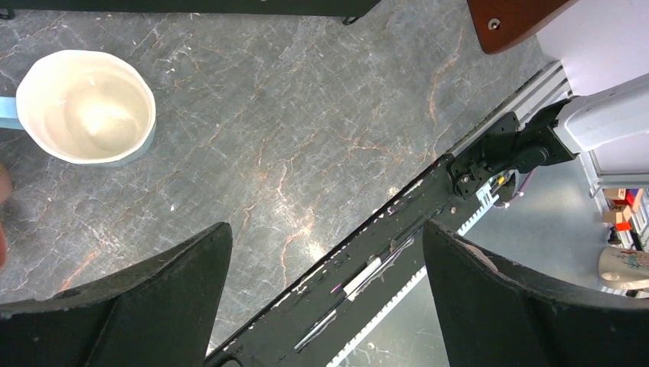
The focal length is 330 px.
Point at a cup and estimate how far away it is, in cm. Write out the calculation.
Position in the image: (623, 263)
Edges: (623, 248), (623, 289)
Size in pixels = 289 - 248 = 41 px
Actual size ≈ 8.6 cm
Depth = focal length · actual size / size in pixels = 330 · 8.6 / 41 = 69.2 cm
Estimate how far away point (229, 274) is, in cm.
38.6
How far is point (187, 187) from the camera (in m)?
0.366
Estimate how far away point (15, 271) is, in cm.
30.1
